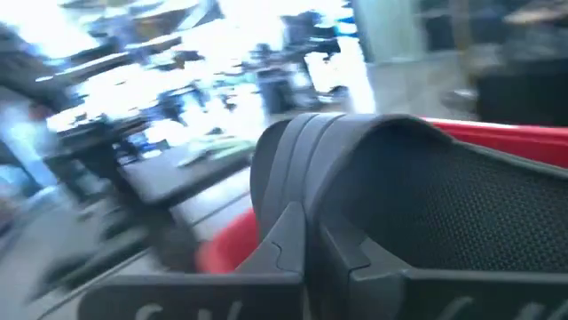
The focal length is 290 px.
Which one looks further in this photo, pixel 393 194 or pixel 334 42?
pixel 334 42

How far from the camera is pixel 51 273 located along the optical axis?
2.624 feet

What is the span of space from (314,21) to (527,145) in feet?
13.821

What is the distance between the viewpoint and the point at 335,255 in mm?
70

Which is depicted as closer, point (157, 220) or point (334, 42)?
point (157, 220)

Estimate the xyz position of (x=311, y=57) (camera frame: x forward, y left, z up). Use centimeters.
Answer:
(409.9, -42.3, 148.6)

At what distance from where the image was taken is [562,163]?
0.347m

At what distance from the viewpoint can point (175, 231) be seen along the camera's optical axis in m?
0.605

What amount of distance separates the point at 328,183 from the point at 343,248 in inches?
1.20

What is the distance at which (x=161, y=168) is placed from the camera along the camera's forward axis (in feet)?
3.513

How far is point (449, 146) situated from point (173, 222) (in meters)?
0.583

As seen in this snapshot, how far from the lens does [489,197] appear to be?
11.9cm

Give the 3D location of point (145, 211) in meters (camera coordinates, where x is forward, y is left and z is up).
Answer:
(0.568, 0.267, -0.097)

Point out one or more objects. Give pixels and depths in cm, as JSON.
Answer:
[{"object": "arched strap", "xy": [293, 169], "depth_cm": 12.4}]

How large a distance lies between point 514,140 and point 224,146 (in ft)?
2.677

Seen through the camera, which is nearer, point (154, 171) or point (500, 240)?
point (500, 240)

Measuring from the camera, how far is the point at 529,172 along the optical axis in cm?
11.7

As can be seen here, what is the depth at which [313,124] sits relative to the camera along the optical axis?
12.8 centimetres
